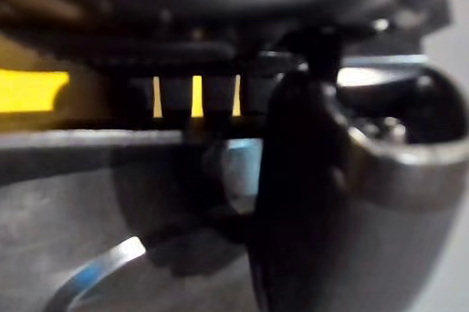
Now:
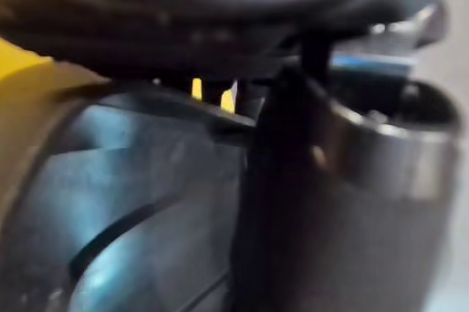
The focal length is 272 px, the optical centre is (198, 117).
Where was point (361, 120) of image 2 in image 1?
moved
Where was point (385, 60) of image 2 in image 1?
moved
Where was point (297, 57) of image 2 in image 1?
on the gripper
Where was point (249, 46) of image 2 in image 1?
on the gripper
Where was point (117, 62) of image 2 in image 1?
on the gripper
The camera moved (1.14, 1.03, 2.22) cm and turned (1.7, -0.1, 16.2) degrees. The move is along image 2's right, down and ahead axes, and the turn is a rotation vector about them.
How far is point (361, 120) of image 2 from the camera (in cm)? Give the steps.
In image 1: it moved, so can't triangulate
Estimated depth ≈ 4.3 cm
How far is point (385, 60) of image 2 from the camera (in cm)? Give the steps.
In image 1: it moved, so can't triangulate
Estimated depth ≈ 4.8 cm
